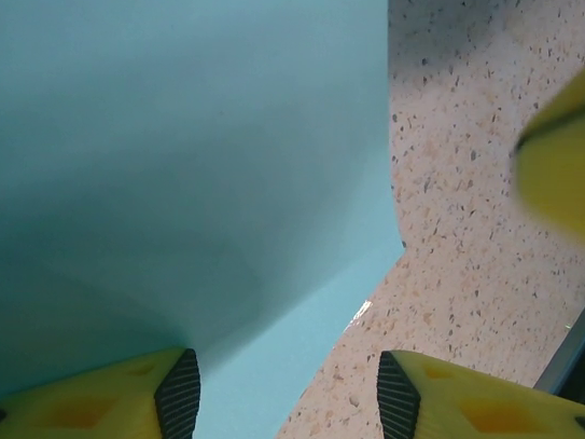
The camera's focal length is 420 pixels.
[request] How far from the camera would you say the paper at pixel (152, 150) is in centimetres?
[reply] 8.0 centimeters
[request] Depth to point (296, 69), please. Report lengths in centimetres.
[reply] 9.8 centimeters
[request] Estimate the distance from the camera to point (8, 36). Report lengths in centimetres.
[reply] 6.3 centimeters
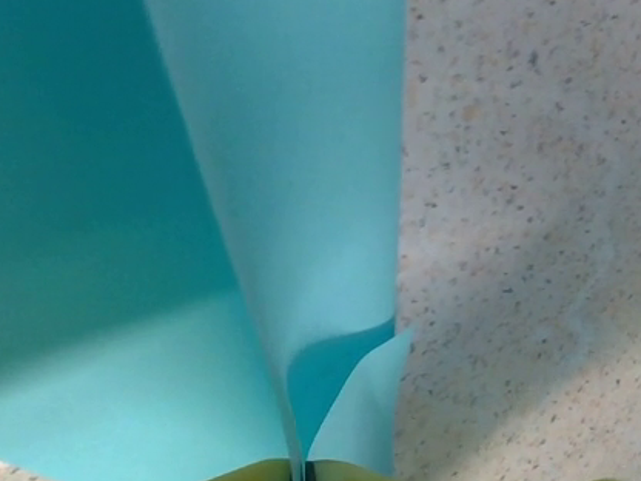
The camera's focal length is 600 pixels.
[request] How far from the camera would you say the speckled table at pixel (573, 204) is in centimetres?
[reply] 19.9 centimeters
[request] Depth to the light-blue paper at pixel (113, 204), please. Report lengths in centimetres.
[reply] 10.1 centimeters
[request] Estimate the distance from the camera to point (264, 144). Report lengths in centimetres.
[reply] 11.8 centimeters
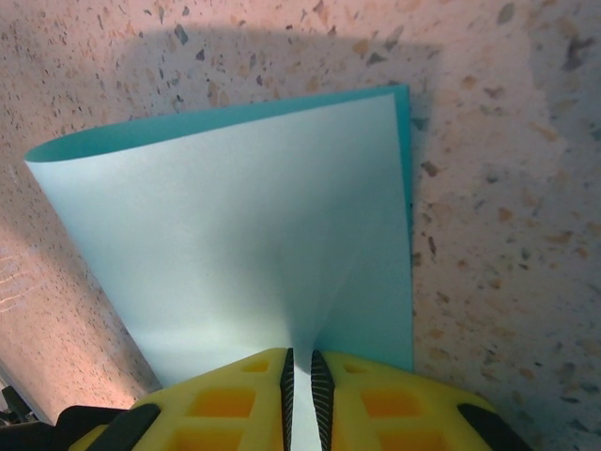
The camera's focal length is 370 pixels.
[request] How far from the camera would you say the paper at pixel (235, 216) is in centimetres?
[reply] 8.2 centimeters
[request] Depth to point (309, 371), please. Report lengths in centimetres.
[reply] 9.3 centimeters
[request] Estimate the distance from the camera to point (419, 332). Report lengths in centimetres.
[reply] 7.1 centimeters
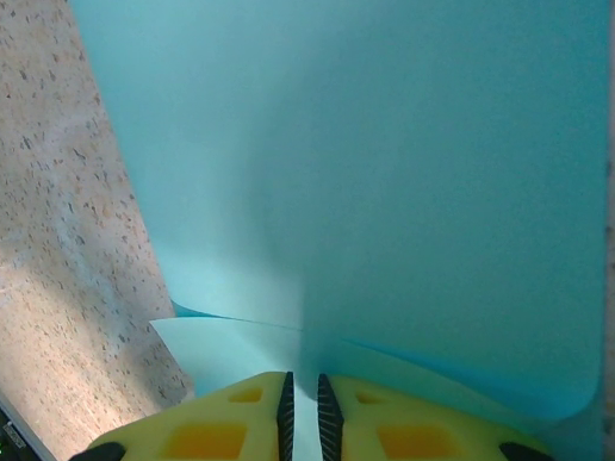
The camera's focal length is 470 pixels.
[request] How far from the camera would you say the paper at pixel (373, 145) is in centimetres?
[reply] 6.6 centimeters
[request] Depth to point (390, 143), please. Report lengths in centimetres.
[reply] 6.4 centimeters
[request] Estimate the distance from the camera to point (186, 259). Report lengths in centimetres.
[reply] 11.2 centimeters
